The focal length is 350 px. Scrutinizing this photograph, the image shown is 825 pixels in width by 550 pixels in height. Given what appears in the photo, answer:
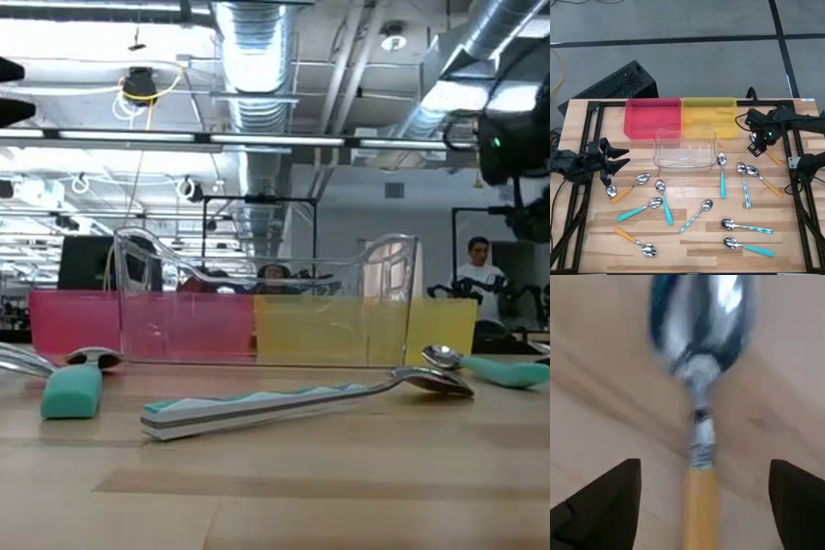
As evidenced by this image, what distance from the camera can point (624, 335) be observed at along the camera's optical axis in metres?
0.143

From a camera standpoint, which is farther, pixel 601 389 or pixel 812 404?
pixel 812 404

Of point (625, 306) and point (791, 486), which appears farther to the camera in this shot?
point (625, 306)

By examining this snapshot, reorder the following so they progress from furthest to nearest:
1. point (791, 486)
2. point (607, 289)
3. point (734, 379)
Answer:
point (734, 379) → point (607, 289) → point (791, 486)

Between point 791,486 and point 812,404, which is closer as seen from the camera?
point 791,486

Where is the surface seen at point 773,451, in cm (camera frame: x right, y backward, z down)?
(4.2, -17.3, 1.9)

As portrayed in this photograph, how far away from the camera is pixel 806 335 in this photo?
157 millimetres

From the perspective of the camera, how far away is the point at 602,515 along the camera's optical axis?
69mm

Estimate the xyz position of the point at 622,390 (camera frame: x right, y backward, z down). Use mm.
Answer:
(-29, -150, -9)

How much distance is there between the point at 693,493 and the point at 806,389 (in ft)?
0.238

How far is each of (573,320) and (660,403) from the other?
0.050 m

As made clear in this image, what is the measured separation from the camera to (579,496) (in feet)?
0.254

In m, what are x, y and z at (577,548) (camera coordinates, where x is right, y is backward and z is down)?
(-0.019, -0.057, 0.023)

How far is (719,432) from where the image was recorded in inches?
6.48

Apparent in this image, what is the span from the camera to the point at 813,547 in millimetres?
81

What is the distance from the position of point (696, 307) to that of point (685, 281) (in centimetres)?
1.1

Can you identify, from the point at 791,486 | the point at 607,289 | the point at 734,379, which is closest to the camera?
the point at 791,486

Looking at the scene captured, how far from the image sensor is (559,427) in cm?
15.0

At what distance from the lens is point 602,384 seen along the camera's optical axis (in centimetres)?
14.8

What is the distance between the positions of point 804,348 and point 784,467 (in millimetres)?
78

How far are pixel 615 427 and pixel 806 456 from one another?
9.6 centimetres

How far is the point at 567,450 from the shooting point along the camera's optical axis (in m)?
0.154

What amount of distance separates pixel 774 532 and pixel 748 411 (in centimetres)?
7.3
